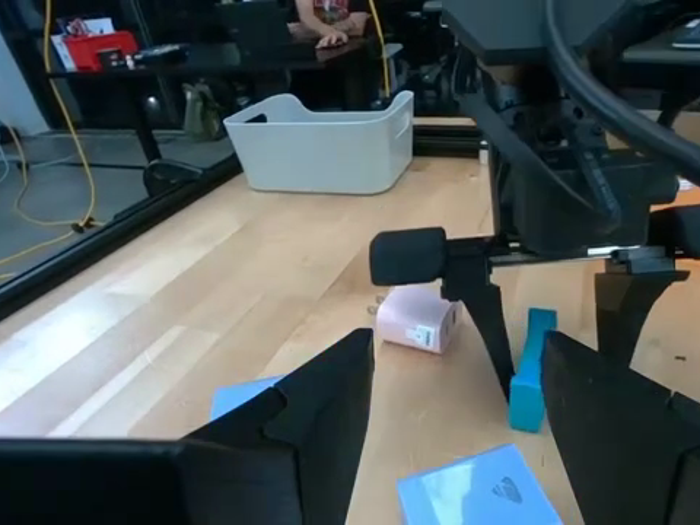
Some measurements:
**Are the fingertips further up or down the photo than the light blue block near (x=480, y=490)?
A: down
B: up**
B: up

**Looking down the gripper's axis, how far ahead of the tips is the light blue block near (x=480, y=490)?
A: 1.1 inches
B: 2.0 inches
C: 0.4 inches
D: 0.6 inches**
B: 2.0 inches

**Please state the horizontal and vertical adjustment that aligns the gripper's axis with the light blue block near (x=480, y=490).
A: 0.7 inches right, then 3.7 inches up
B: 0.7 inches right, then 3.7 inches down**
B: 0.7 inches right, then 3.7 inches down

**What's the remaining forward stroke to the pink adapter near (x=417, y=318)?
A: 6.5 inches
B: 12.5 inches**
A: 6.5 inches

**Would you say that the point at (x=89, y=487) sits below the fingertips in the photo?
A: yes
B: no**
A: yes

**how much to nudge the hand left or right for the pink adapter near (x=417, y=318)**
0.3 inches left.

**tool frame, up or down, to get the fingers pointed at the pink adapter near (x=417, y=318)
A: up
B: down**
B: down

